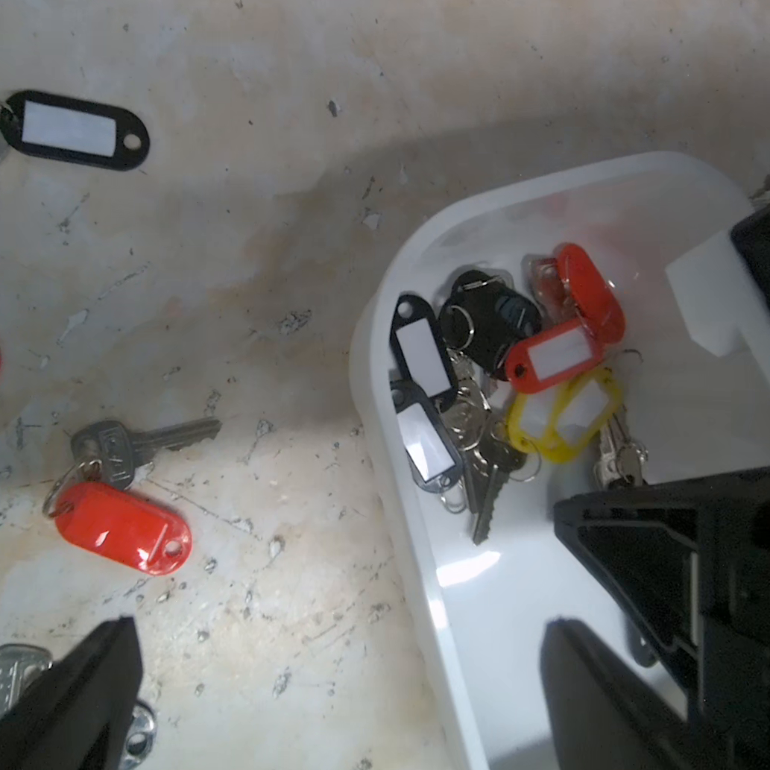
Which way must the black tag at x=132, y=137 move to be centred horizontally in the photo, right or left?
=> Right.
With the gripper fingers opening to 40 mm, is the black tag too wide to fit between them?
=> No.
